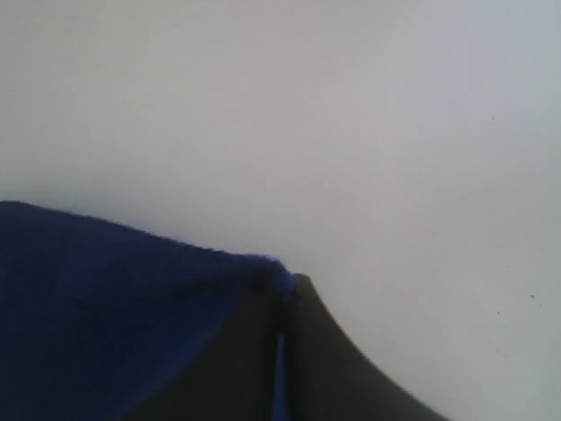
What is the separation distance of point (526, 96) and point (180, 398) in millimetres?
448

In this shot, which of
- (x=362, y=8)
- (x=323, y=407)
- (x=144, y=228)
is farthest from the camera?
(x=362, y=8)

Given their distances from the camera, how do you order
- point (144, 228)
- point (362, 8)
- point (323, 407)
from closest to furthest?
point (323, 407), point (144, 228), point (362, 8)

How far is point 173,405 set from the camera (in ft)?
0.207

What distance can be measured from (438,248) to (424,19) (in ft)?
0.698

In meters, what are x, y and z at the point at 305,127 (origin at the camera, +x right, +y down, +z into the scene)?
(0.020, -0.066, 0.351)

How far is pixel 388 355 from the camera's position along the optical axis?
32.6cm

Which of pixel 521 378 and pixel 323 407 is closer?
pixel 323 407

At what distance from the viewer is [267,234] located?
1.060 ft

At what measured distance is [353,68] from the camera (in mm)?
375

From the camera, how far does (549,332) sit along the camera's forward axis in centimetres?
36.6

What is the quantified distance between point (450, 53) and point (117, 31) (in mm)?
287

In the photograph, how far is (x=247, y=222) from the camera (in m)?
0.321

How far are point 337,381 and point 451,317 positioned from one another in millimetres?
306

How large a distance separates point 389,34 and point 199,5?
16.8cm

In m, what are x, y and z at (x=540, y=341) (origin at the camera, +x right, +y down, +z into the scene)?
(0.206, 0.103, 0.362)

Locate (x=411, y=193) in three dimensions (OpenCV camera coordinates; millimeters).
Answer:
(106, -14, 362)

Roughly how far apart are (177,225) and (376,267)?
0.493 feet

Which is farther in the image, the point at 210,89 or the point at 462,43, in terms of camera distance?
the point at 462,43

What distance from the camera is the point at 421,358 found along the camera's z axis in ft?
1.091

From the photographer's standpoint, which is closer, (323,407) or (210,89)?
(323,407)

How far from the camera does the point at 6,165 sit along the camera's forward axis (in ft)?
0.946

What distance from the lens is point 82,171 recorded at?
0.299m
